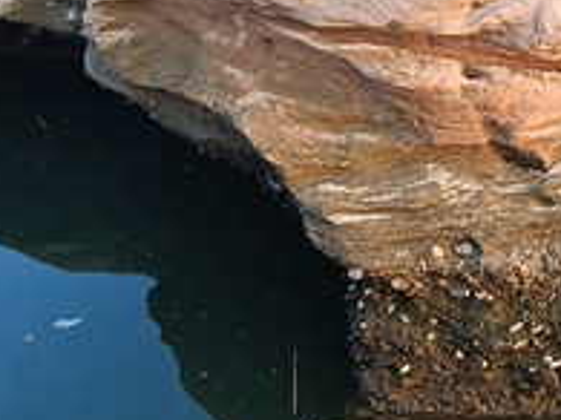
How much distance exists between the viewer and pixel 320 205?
6.68 meters

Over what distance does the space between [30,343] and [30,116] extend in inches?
117

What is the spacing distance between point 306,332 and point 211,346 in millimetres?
567

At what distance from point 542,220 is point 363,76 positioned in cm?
124

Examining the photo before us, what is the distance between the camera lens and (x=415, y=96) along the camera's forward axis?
611 centimetres

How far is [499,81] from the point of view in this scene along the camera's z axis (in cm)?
602

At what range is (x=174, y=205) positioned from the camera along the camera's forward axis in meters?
9.19

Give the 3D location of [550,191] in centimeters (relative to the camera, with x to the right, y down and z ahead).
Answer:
(141, -9, 636)

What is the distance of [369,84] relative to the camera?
6.23 metres

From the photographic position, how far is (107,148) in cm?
993

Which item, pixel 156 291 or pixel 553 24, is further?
pixel 156 291

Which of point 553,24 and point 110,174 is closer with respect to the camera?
point 553,24

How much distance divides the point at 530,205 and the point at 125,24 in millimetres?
2635

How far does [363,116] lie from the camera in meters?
6.40

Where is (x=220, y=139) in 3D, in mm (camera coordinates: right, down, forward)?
(-376, -480, 8551)

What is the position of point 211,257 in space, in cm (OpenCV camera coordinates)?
(-42, 31, 858)

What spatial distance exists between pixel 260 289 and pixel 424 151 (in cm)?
215

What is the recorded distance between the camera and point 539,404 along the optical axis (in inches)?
263

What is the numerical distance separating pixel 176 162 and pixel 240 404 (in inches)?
110

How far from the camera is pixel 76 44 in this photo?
35.1 feet
